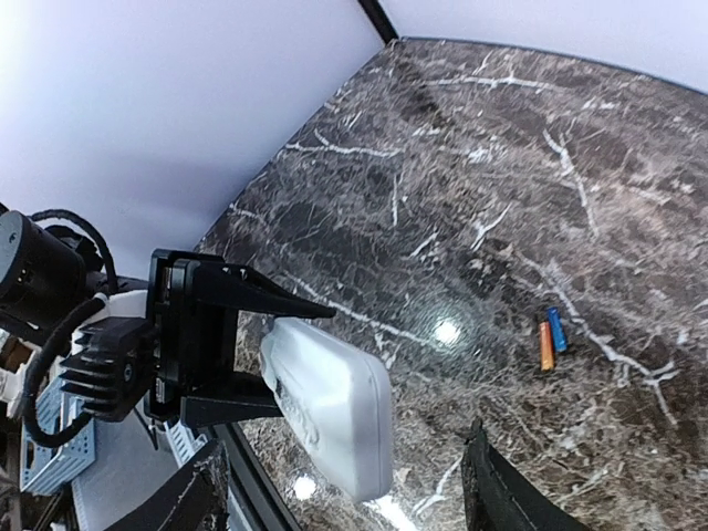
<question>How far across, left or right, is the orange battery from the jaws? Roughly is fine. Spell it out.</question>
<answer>right by eighteen centimetres</answer>
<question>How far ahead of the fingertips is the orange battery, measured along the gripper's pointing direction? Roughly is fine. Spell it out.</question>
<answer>nineteen centimetres</answer>
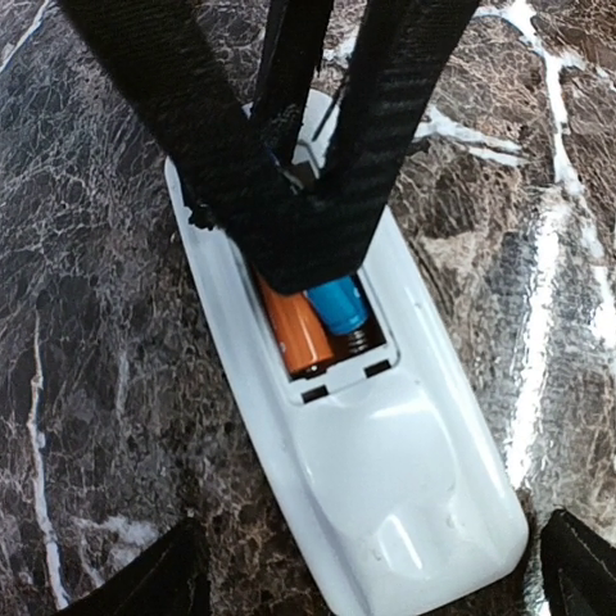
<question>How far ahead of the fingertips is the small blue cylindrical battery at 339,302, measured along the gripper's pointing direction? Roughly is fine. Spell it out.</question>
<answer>two centimetres</answer>
